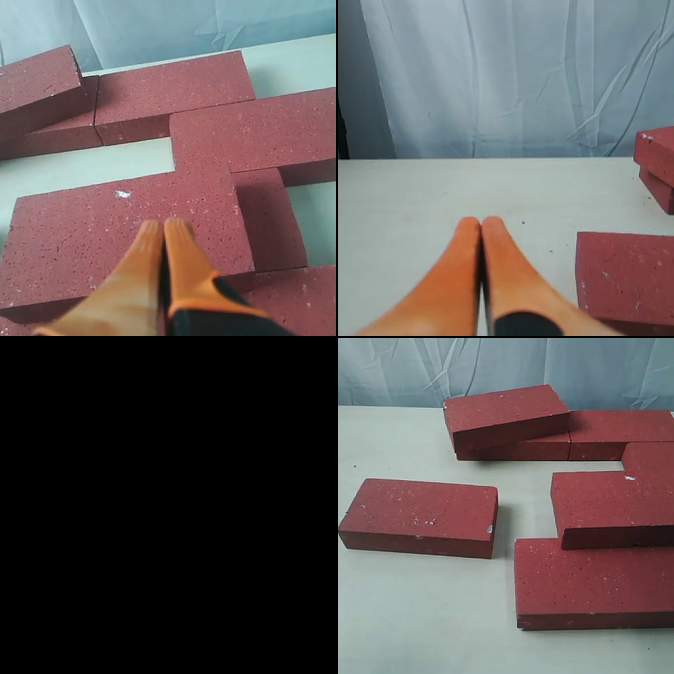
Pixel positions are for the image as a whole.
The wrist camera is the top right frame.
Depth aside, aligning with the lone brick located at (642,280) needs a move of 150 mm to the right and 150 mm down.
The lone brick located at (642,280) lies ahead of the gripper tips, along the gripper axis, by 157 mm.
